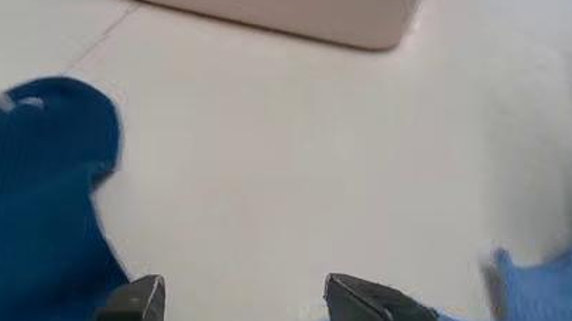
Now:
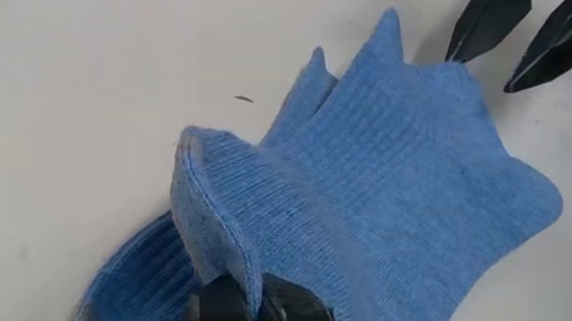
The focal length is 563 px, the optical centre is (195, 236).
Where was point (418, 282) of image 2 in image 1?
out of view
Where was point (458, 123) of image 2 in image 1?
out of view
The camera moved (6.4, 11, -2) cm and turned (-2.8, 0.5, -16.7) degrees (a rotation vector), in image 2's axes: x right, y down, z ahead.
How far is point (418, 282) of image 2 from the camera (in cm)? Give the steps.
In image 1: out of view, so can't triangulate
Estimated depth: about 17.0 cm
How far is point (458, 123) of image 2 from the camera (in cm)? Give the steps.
In image 1: out of view, so can't triangulate
Estimated depth: about 22.5 cm
